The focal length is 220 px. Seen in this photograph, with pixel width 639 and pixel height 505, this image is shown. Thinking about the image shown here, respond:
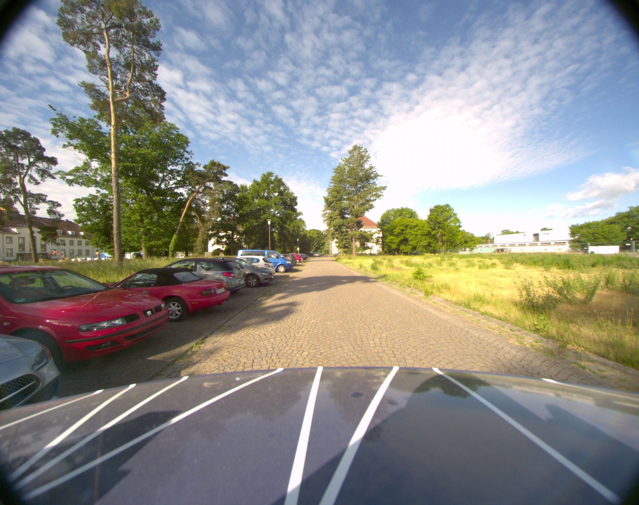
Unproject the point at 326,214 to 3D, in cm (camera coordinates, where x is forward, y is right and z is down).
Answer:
(6404, 164, -1145)

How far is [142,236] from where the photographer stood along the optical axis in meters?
37.5

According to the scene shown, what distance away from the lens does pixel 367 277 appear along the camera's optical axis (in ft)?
51.8

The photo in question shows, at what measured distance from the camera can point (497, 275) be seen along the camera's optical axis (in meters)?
14.2

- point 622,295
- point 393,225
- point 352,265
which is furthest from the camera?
point 393,225

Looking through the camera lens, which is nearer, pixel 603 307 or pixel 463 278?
pixel 603 307

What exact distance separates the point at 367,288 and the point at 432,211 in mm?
46346

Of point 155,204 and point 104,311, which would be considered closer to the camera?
point 104,311

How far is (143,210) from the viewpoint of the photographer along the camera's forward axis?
37263mm

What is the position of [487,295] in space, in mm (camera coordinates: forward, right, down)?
(8164, 6048, 1451)

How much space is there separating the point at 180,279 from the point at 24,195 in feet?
178

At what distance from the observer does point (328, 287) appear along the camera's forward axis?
10.8 meters

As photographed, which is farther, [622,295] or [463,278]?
[463,278]

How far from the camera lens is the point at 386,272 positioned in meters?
15.0

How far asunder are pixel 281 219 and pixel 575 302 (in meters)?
67.2

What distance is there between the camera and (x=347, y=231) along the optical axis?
6117 centimetres

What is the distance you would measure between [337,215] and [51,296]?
57130mm

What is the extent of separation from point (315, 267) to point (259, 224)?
147ft

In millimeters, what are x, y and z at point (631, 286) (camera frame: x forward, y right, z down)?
(6547, 9065, 916)

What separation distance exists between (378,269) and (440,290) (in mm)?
8488

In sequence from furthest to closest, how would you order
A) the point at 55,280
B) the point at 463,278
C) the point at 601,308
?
1. the point at 463,278
2. the point at 601,308
3. the point at 55,280

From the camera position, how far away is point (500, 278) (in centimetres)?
1234

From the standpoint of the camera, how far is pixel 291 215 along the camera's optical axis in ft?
227
